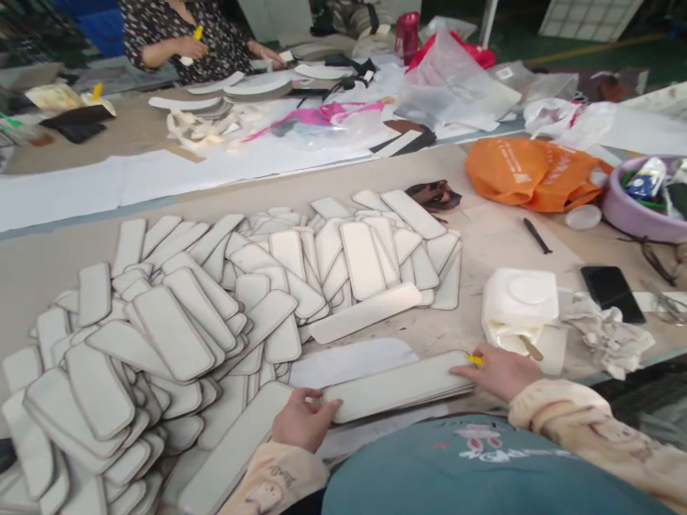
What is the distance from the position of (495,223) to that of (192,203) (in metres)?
0.853

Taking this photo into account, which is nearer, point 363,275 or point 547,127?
point 363,275

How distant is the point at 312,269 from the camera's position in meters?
0.620

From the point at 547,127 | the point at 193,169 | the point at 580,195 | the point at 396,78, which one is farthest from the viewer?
the point at 396,78

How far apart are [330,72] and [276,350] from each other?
1484mm

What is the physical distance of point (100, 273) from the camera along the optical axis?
31.26 inches

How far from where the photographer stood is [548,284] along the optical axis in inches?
18.09

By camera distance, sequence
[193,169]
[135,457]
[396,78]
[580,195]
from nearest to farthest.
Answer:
[135,457], [580,195], [193,169], [396,78]

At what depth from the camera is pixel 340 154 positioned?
98.3cm

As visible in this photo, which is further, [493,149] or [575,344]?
[493,149]

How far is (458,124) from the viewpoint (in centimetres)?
98.0

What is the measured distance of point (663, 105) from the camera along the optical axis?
994mm

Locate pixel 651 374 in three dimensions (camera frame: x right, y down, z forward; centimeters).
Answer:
(103.2, 52.1, 80.5)

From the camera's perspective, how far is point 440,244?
666 mm

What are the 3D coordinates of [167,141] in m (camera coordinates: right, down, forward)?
(-0.605, -0.532, 1.166)

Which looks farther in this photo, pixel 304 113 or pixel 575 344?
pixel 304 113

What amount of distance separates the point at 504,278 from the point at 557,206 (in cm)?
33.4

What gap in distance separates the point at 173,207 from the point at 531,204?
0.994 meters

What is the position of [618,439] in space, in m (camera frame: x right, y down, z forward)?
(0.274, 0.241, 0.237)

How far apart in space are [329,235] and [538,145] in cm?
64.3

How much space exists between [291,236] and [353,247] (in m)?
0.139

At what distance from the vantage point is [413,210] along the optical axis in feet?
2.507

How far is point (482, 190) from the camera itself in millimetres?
745
